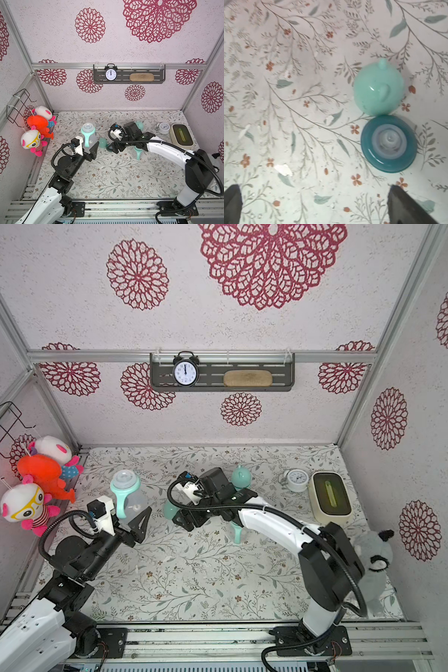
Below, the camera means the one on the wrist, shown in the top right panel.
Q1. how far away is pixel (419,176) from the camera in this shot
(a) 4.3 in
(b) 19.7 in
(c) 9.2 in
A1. c

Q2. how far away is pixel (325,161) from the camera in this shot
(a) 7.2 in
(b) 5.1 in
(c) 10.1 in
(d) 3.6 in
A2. c

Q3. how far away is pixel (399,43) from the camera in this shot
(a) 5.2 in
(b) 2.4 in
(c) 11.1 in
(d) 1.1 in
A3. c

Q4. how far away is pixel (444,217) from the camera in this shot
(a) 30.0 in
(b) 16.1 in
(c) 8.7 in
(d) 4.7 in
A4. c

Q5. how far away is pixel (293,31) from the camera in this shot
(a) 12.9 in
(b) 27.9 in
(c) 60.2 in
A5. a

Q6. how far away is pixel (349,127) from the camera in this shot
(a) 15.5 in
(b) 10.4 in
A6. b

